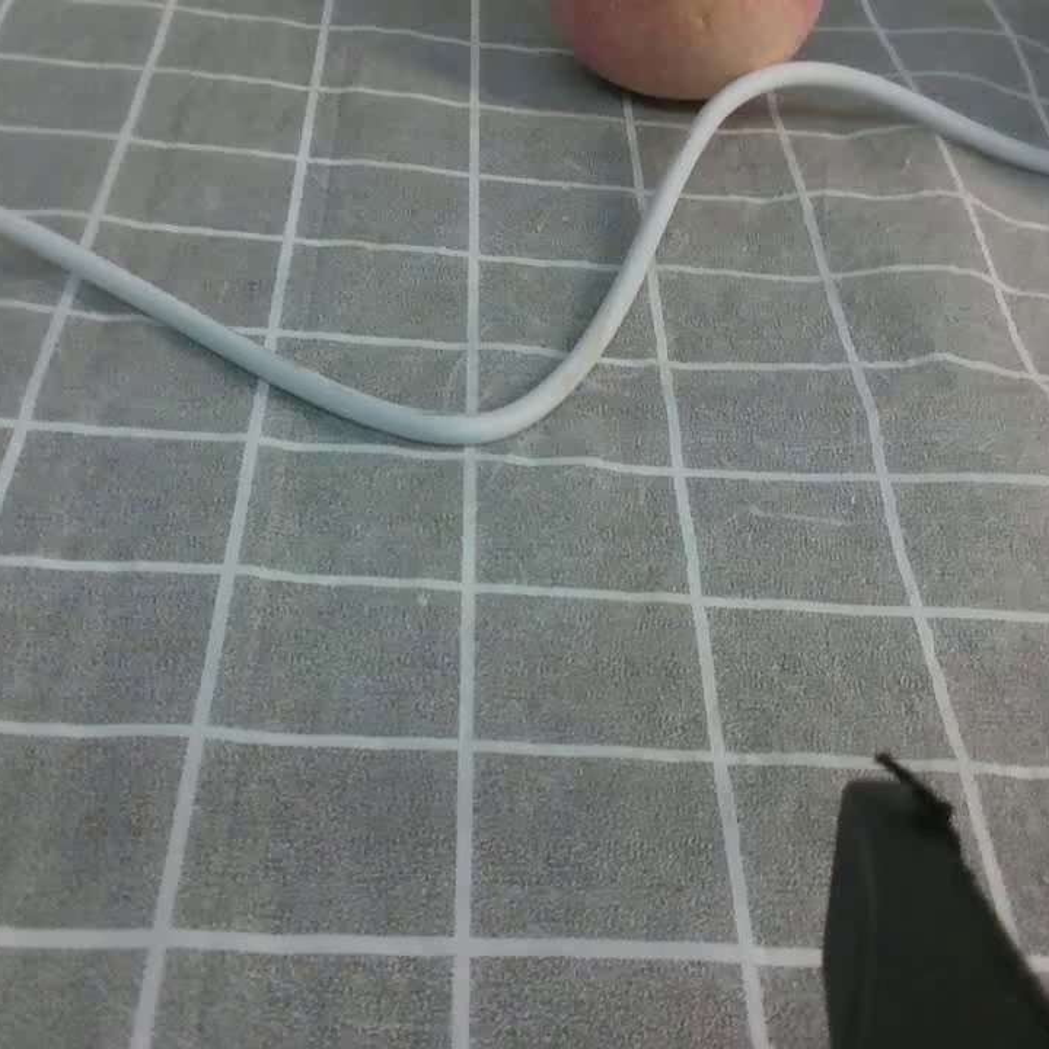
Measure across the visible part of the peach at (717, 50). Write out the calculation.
True size ≈ 6.6 cm
Edges: (574, 50), (797, 50)
Apparent size = 797 - 574 = 223 px
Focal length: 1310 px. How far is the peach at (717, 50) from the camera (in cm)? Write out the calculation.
Depth = focal length × true size / apparent size = 1310 × 6.6 / 223 = 38.8 cm
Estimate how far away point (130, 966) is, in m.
0.189
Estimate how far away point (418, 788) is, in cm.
21.8
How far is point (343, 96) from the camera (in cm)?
36.6
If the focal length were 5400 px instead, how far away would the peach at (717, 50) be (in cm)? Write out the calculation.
Depth = focal length × true size / apparent size = 5400 × 6.6 / 223 = 159.8 cm
